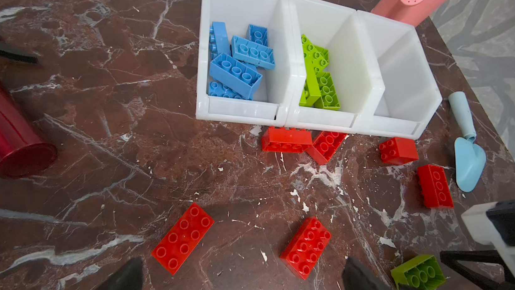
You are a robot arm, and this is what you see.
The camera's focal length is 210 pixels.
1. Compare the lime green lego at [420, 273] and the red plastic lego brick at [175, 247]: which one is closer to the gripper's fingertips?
the red plastic lego brick
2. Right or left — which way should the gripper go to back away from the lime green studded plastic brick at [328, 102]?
left
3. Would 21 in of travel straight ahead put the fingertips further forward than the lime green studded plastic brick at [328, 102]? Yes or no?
yes
